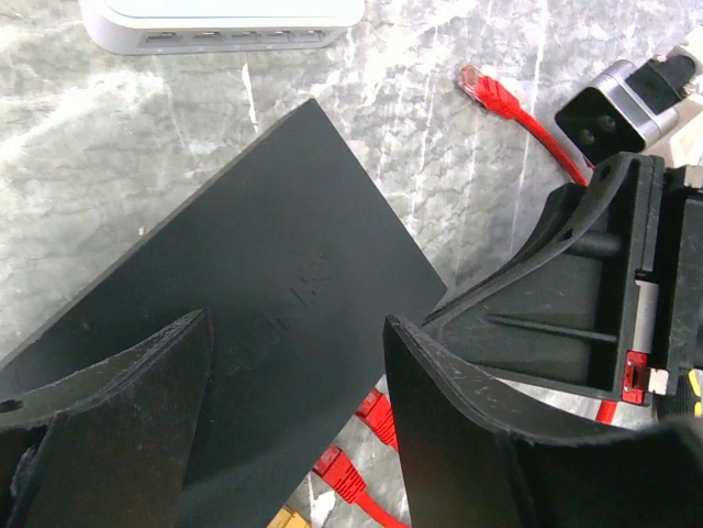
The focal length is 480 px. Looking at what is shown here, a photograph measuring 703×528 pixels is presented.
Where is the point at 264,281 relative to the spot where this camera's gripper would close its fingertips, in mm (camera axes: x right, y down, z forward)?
(-12, -13, 13)

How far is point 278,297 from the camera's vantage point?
16.4cm

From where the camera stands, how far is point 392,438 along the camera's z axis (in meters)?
0.22

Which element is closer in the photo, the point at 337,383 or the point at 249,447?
the point at 249,447

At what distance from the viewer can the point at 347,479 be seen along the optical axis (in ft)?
0.66

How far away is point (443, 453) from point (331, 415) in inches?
3.86

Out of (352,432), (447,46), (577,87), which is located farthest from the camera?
(577,87)

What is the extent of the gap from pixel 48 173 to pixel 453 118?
0.617 feet

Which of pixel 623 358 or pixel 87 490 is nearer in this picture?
pixel 87 490

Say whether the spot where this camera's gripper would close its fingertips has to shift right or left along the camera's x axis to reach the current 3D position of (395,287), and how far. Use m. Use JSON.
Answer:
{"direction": "right", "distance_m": 0.036}

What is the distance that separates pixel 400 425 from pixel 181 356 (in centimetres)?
5.8

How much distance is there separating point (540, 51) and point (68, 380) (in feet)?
1.00

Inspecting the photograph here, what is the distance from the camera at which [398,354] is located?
12.8 cm

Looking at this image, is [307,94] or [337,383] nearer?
[337,383]

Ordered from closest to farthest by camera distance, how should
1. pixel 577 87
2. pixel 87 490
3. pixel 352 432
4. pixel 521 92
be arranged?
1. pixel 87 490
2. pixel 352 432
3. pixel 521 92
4. pixel 577 87

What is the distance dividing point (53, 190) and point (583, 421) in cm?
15.9

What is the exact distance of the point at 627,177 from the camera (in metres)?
0.20

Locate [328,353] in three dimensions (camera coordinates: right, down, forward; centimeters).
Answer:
(-0.9, 3.3, 17.5)

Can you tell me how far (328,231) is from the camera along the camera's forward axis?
0.577 feet

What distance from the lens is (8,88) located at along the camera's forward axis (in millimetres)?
140

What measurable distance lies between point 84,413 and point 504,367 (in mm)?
167

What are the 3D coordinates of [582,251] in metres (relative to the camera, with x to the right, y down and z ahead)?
(0.095, -0.005, 0.202)

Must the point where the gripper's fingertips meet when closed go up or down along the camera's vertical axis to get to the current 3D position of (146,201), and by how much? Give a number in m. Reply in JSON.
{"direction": "up", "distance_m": 0.041}

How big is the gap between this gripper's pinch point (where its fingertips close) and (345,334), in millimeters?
36

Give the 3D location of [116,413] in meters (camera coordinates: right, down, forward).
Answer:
(-0.041, 0.026, 0.079)

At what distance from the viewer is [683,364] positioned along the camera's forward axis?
0.613ft

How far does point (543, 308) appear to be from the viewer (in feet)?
0.66
